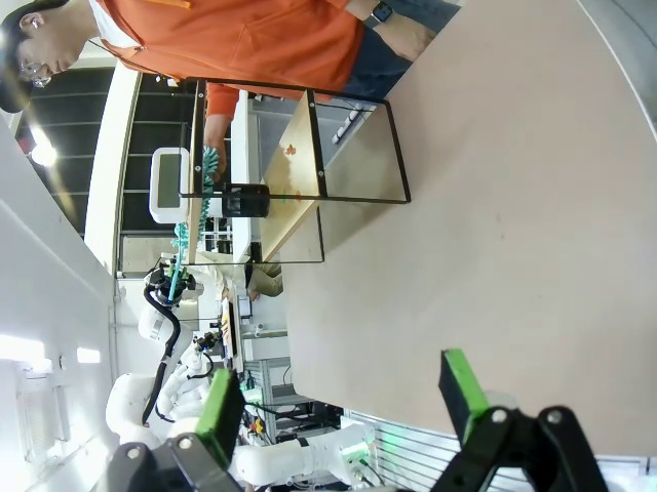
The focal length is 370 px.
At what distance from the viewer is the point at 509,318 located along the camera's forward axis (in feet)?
1.32

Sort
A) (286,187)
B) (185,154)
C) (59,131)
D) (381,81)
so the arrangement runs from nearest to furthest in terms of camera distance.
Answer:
(185,154)
(286,187)
(381,81)
(59,131)

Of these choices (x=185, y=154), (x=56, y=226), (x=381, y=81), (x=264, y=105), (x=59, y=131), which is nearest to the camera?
(x=185, y=154)

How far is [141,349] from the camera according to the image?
220.72 inches

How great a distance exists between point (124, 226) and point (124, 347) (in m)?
2.14

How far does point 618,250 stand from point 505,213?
0.16 meters

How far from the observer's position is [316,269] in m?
1.00

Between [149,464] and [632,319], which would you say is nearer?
[149,464]

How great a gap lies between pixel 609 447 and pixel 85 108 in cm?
772.5

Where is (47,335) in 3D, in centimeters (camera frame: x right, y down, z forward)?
(-264.8, 77.2, 269.3)

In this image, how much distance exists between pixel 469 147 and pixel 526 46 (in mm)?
160

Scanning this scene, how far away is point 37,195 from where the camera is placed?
252.0 centimetres

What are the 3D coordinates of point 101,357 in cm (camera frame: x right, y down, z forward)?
(-334.6, 152.0, 454.7)

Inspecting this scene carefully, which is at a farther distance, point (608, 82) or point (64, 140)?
point (64, 140)

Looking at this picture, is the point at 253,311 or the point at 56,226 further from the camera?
the point at 253,311

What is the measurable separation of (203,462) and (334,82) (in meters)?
0.80

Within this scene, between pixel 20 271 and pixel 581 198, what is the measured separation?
131.84 inches

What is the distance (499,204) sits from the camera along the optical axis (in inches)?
16.42

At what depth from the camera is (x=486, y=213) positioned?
0.44 metres

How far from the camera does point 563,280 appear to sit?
0.33 meters

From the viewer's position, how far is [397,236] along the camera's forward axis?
0.63 m

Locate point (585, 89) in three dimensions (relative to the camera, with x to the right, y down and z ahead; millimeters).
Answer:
(262, -168, 286)

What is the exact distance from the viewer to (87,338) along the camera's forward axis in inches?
157.45
